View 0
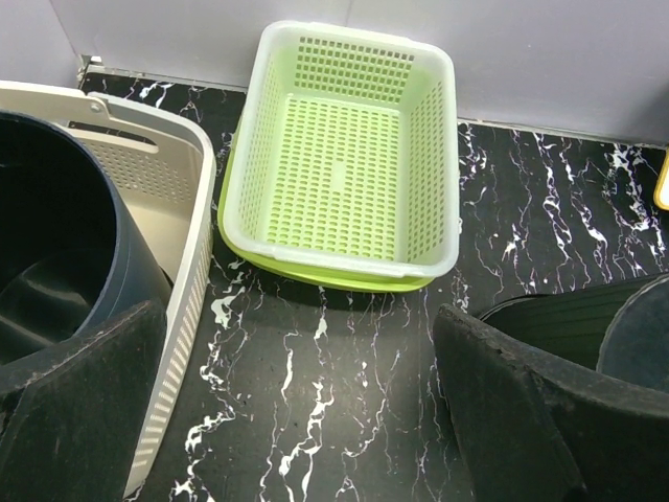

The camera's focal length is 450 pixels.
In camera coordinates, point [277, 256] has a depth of 47.7 centimetres.
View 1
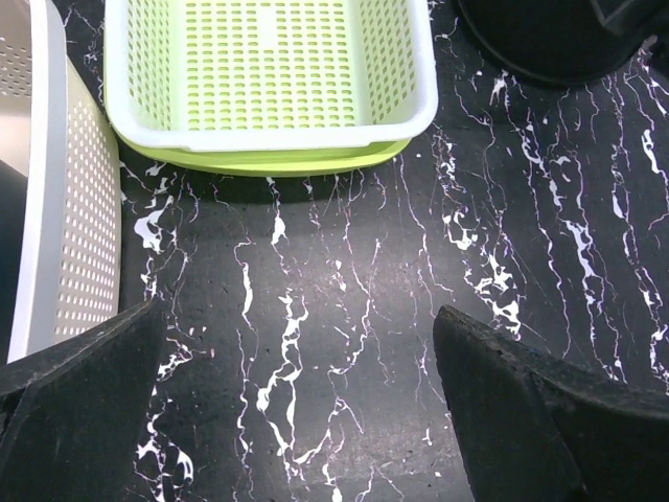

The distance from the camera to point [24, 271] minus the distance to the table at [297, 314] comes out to -21.2 centimetres.
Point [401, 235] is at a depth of 46.6 centimetres.
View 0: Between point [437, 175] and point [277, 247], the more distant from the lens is point [437, 175].
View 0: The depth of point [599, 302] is 34.1 centimetres.
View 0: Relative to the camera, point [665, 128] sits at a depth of 75.8 centimetres.
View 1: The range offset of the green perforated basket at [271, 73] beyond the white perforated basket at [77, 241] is 16.7 centimetres.
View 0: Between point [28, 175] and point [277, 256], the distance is 24.3 centimetres.
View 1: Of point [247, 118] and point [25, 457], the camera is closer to point [25, 457].
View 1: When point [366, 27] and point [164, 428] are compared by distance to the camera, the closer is point [164, 428].
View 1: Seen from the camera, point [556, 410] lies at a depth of 7.8 centimetres.
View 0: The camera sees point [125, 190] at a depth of 55.5 centimetres.
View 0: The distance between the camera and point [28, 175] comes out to 38.1 centimetres.
